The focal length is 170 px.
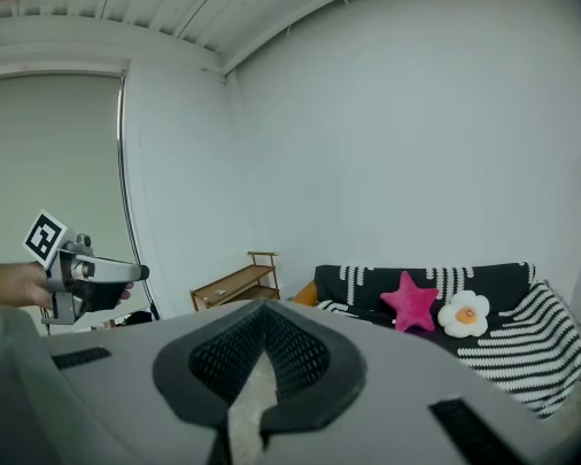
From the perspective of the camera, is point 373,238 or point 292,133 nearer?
point 373,238

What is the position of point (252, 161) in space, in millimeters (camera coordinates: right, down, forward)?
(-380, -719, 1625)

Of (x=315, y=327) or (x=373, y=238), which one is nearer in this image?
(x=315, y=327)

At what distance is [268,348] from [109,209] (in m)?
1.496

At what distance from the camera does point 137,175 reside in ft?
2.935

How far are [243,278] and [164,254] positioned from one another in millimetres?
639

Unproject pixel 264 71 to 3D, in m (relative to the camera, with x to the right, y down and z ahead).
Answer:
(-0.212, -1.592, 1.298)

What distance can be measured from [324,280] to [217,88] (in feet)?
7.182

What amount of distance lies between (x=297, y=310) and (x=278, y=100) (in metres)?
1.734

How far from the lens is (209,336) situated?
0.203 ft

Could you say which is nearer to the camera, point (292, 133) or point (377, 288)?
point (377, 288)

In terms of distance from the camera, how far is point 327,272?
138.3 centimetres

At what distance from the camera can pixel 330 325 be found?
0.082m

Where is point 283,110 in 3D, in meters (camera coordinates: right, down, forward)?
(-0.042, -1.071, 1.319)

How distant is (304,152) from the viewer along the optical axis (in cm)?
131.6

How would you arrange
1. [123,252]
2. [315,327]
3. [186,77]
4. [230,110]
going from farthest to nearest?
1. [230,110]
2. [186,77]
3. [123,252]
4. [315,327]

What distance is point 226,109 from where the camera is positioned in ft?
4.946

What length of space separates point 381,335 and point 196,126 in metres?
1.778

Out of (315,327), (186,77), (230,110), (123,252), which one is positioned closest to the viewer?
(315,327)

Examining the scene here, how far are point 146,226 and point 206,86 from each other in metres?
1.517

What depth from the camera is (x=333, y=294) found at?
1.322 m

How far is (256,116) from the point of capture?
58.14 inches

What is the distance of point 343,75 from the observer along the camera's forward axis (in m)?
0.982
